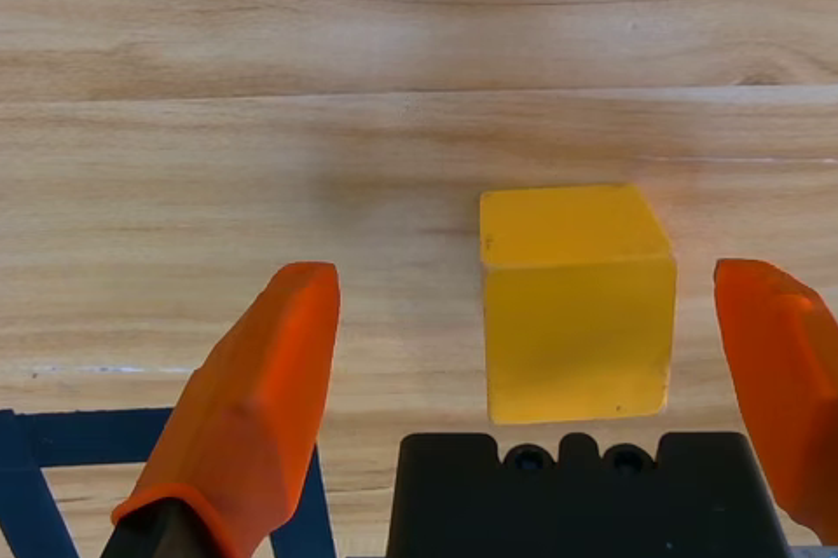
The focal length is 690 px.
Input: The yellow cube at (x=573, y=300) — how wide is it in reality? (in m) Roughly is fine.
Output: 0.04m
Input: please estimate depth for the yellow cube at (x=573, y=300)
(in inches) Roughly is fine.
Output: 5in
